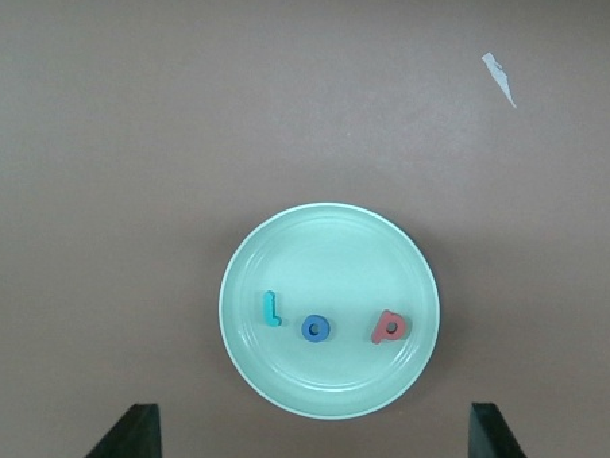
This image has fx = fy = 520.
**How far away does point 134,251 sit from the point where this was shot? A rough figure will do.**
52 cm from the camera.

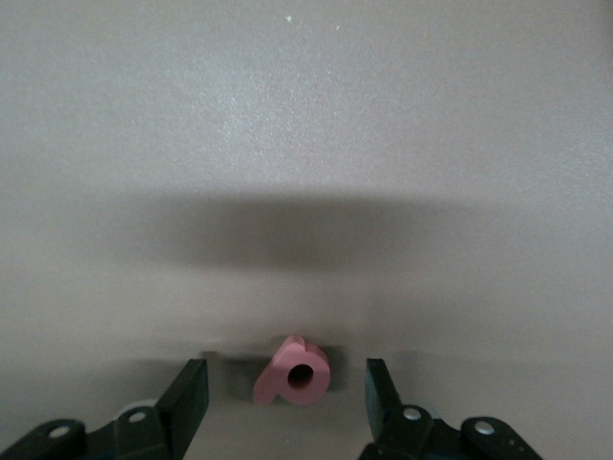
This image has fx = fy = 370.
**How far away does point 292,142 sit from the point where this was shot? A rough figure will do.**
15 cm from the camera.

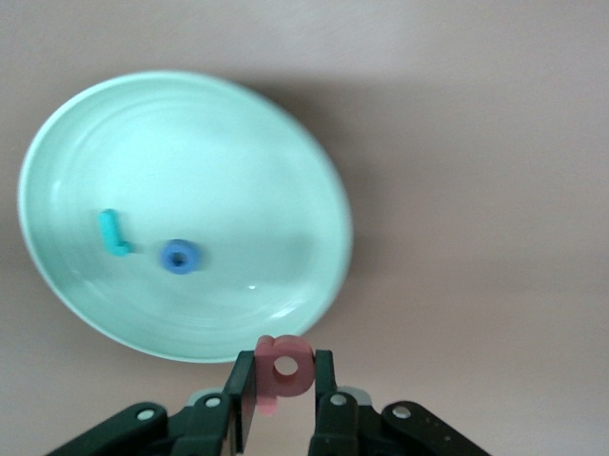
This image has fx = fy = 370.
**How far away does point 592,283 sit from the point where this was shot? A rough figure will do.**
28 cm from the camera.

